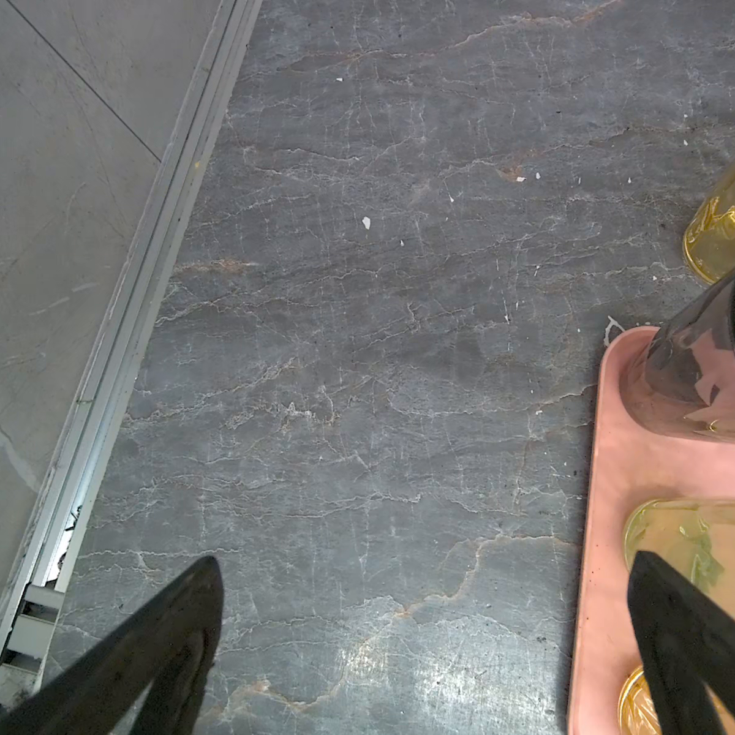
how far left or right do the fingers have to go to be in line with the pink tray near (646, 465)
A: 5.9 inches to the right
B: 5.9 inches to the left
A
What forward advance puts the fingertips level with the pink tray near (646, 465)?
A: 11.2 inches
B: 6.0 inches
B
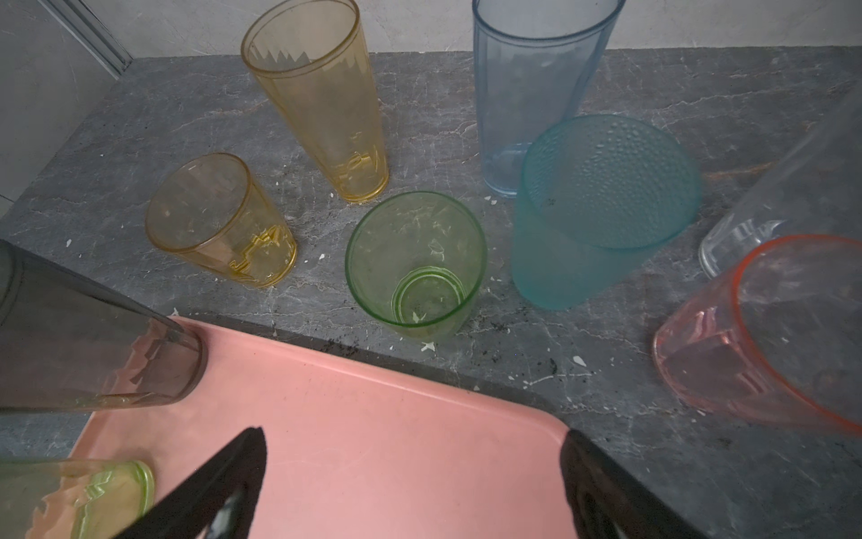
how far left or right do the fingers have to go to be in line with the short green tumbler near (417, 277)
0.3 inches to the right
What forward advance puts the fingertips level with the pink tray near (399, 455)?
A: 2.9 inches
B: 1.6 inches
A
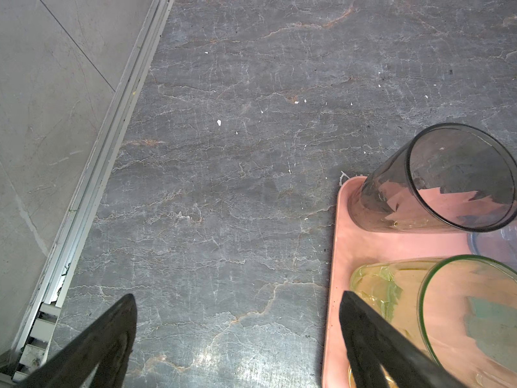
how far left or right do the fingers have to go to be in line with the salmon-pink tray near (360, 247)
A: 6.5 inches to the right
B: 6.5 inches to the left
A
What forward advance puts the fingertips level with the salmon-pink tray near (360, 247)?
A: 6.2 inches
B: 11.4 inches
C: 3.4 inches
A
